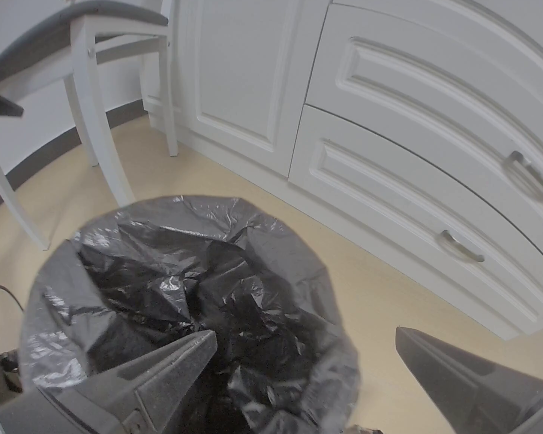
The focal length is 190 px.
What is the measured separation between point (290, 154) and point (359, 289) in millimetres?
330

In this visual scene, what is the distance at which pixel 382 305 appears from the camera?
13.26 inches

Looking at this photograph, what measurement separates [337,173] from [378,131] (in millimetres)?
116

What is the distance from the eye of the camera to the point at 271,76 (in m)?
0.345

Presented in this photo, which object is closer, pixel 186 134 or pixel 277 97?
pixel 277 97

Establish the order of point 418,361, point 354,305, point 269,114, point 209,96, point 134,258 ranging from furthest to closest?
point 209,96 → point 269,114 → point 354,305 → point 134,258 → point 418,361

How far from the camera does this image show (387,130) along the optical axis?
26.7 cm

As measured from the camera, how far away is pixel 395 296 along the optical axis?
13.82 inches

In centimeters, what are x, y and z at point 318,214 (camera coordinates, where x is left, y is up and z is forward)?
(-11.5, 0.7, 47.0)

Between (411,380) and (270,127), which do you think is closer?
(411,380)

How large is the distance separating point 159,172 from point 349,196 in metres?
0.561

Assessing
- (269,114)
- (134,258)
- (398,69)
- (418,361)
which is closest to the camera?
(418,361)

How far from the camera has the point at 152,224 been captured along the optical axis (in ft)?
0.423

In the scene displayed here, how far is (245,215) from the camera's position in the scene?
0.437ft

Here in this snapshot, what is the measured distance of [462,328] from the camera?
284 mm

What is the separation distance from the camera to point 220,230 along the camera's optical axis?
0.434 ft

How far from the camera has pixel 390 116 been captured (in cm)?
25.3

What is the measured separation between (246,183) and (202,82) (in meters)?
0.308

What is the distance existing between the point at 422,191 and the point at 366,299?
240 mm

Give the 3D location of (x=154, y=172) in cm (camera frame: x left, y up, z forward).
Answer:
(37.4, 14.7, 57.9)

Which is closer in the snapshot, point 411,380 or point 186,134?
point 411,380

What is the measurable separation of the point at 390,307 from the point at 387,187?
25.2cm

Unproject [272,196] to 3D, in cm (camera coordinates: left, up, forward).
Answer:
(-0.2, 5.7, 54.0)
